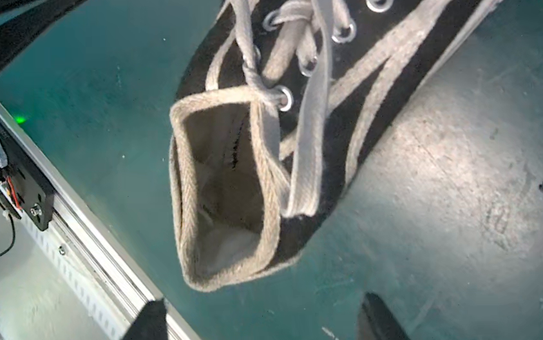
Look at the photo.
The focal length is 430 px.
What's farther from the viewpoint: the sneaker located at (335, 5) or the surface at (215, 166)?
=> The surface at (215, 166)
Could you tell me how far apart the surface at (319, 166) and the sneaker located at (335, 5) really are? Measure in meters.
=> ~0.049 meters
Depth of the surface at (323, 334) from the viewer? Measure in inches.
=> ~11.7 inches
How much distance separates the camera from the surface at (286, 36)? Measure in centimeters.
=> ~13.6 centimeters
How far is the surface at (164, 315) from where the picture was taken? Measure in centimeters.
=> ~9.9 centimeters
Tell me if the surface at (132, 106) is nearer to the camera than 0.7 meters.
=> Yes
